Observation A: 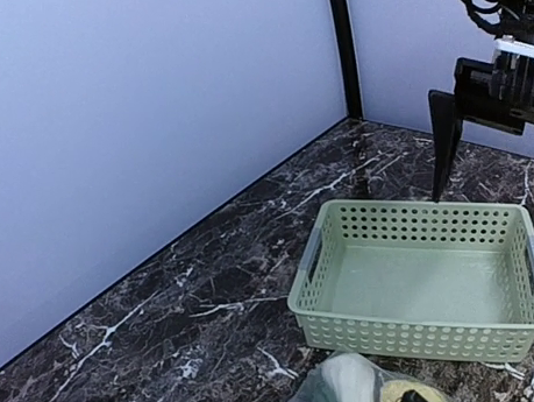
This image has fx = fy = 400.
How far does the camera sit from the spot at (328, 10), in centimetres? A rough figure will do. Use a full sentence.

The depth of the spot at (328, 10) is 90 cm.

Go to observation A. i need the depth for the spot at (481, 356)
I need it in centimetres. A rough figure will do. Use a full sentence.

From where the picture was taken, the spot at (481, 356) is about 38 cm away.

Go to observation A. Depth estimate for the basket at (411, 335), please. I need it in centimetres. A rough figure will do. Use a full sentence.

The basket at (411, 335) is at a depth of 39 cm.

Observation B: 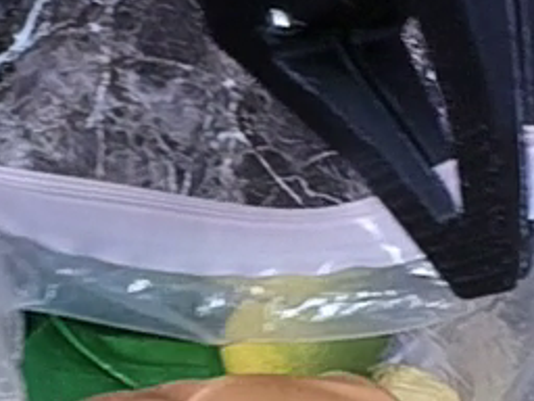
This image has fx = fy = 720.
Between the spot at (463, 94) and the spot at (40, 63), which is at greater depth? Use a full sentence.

Out of the spot at (463, 94) and the spot at (40, 63), the one further from the camera is the spot at (40, 63).

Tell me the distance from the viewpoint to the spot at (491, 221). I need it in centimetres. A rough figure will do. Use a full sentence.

Seen from the camera, the spot at (491, 221) lies at a depth of 12 cm.

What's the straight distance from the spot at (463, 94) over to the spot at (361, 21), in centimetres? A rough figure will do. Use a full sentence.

The distance of the spot at (463, 94) from the spot at (361, 21) is about 4 cm.

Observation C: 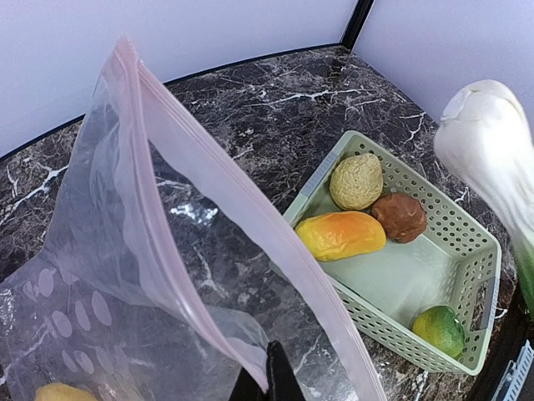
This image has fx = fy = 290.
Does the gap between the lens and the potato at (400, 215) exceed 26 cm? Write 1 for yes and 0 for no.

1

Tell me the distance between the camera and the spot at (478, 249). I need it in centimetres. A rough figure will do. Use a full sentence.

The spot at (478, 249) has a depth from the camera of 34 cm.

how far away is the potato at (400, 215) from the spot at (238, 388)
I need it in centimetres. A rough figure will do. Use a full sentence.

A string stretched from the spot at (238, 388) to the potato at (400, 215) would measure 34 cm.

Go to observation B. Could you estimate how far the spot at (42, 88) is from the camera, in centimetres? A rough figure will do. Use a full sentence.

Relative to the camera, the spot at (42, 88) sits at a depth of 46 cm.

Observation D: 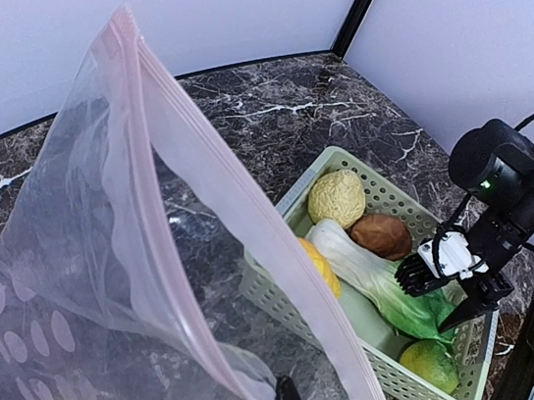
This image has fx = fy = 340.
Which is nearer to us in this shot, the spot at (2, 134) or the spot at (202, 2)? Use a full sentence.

Measured from the camera, the closer of the spot at (2, 134) and the spot at (202, 2) is the spot at (2, 134).

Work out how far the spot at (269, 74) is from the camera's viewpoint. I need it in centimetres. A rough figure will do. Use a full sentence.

The image puts the spot at (269, 74) at a depth of 63 cm.

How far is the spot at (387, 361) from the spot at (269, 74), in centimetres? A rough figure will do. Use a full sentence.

A string stretched from the spot at (387, 361) to the spot at (269, 74) would measure 55 cm.

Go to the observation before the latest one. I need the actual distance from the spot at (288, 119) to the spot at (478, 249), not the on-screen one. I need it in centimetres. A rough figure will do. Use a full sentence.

Going straight from the spot at (288, 119) to the spot at (478, 249) covers 38 cm.

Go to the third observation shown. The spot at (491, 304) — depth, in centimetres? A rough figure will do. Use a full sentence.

In camera coordinates, the spot at (491, 304) has a depth of 26 cm.

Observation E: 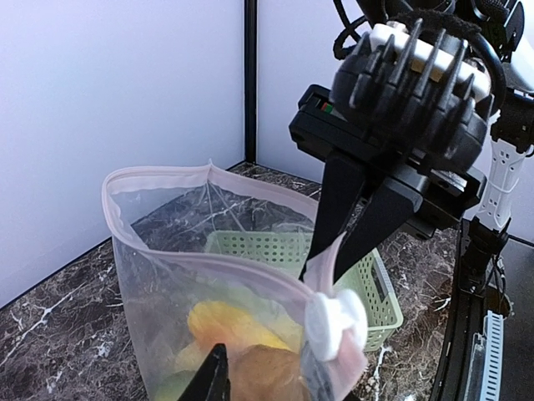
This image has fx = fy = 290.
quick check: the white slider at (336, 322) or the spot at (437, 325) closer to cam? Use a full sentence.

From the camera's viewpoint, the closer of the white slider at (336, 322) and the spot at (437, 325) is the white slider at (336, 322).

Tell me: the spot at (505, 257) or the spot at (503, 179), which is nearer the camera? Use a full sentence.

Between the spot at (505, 257) and the spot at (503, 179), the one that comes first in depth is the spot at (503, 179).

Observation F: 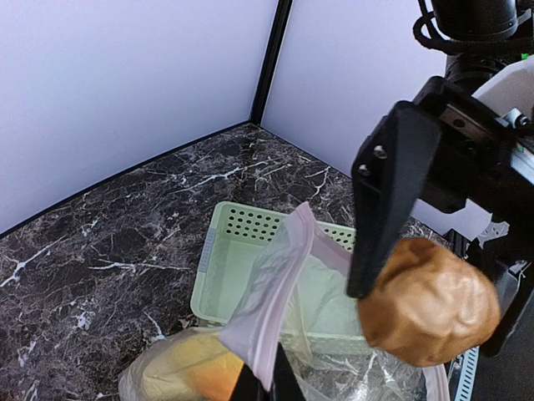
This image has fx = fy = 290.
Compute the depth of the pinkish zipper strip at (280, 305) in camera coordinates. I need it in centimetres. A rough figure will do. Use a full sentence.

The pinkish zipper strip at (280, 305) appears at a camera distance of 10 cm.

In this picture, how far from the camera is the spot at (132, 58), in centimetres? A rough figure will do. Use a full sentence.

In this image, the depth of the spot at (132, 58) is roughly 48 cm.

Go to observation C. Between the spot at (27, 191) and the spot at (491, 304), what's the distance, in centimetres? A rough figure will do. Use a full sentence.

The straight-line distance between the spot at (27, 191) and the spot at (491, 304) is 64 cm.

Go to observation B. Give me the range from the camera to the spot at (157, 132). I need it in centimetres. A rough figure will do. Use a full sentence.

From where the picture was taken, the spot at (157, 132) is about 46 cm away.

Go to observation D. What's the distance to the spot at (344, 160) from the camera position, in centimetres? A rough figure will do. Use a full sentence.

The spot at (344, 160) has a depth from the camera of 41 cm.

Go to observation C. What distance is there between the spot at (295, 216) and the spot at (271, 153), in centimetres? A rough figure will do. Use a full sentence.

Going straight from the spot at (295, 216) to the spot at (271, 153) covers 17 cm.

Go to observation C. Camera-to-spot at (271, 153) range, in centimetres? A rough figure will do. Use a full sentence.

From where the picture was taken, the spot at (271, 153) is about 42 cm away.

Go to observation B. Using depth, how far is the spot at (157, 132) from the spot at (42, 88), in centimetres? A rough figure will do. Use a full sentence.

Measured point to point, the spot at (157, 132) and the spot at (42, 88) are 8 cm apart.

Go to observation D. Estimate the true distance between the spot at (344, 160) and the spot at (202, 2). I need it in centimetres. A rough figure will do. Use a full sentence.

The distance from the spot at (344, 160) to the spot at (202, 2) is 35 cm.

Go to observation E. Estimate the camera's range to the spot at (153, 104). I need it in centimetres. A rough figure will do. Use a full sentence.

From where the picture was taken, the spot at (153, 104) is about 64 cm away.

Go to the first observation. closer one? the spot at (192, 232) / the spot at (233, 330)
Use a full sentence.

For the spot at (192, 232) versus the spot at (233, 330), closer to the camera is the spot at (233, 330).

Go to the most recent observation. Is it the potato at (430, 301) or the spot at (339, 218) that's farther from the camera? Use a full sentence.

Comparing how far the potato at (430, 301) and the spot at (339, 218) are from the camera, the farther is the spot at (339, 218).

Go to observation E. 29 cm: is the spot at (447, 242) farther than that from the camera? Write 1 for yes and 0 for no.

1

